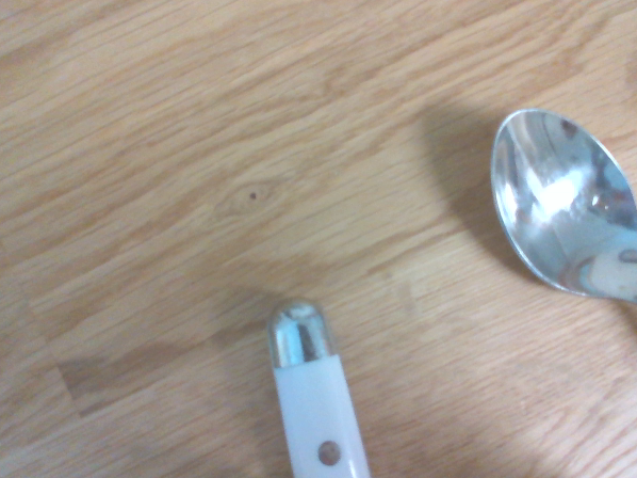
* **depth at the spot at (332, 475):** 132 mm
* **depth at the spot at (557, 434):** 154 mm
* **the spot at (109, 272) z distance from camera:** 143 mm
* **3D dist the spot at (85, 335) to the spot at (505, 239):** 99 mm
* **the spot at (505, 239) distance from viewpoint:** 158 mm
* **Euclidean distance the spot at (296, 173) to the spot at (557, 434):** 87 mm
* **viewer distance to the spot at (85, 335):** 141 mm
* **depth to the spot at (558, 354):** 156 mm
